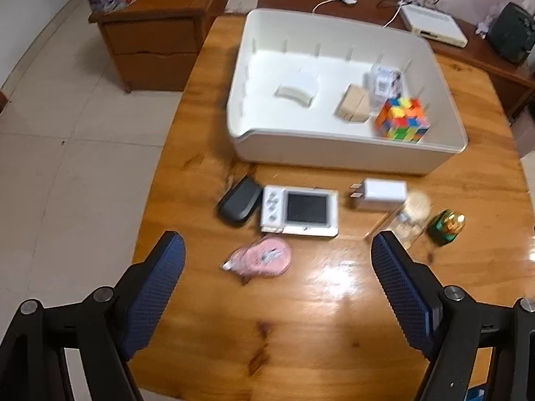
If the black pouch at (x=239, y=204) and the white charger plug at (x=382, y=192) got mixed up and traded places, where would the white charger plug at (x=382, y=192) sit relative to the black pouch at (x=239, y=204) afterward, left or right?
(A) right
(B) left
(B)

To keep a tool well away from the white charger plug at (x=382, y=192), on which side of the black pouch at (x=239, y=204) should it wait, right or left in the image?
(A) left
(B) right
(A)

